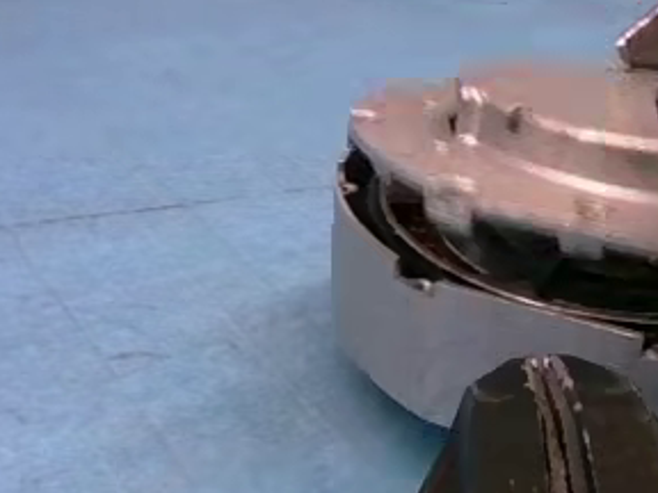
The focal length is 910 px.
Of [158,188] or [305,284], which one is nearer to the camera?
[305,284]

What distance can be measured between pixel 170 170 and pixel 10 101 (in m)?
0.06

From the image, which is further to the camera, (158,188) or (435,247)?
(158,188)

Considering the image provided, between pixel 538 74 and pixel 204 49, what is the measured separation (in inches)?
7.28

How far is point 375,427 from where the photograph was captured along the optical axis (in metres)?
0.14

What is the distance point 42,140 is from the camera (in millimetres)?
235

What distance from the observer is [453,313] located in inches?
4.50

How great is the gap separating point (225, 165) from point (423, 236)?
11.4cm

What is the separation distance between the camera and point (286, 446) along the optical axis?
0.452 ft

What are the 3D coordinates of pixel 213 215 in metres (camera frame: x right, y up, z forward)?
(-0.025, 0.007, 0.204)

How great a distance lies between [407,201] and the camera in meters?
0.12

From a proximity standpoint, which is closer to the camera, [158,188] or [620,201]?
[620,201]

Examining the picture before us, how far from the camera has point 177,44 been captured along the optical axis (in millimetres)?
306

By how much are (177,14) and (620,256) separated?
0.26 metres

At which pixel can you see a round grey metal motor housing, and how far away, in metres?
[480,338], 0.114 metres

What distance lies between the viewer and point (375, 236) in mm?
123

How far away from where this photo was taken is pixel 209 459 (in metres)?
0.14

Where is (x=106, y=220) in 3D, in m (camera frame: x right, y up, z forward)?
(-0.046, 0.005, 0.200)
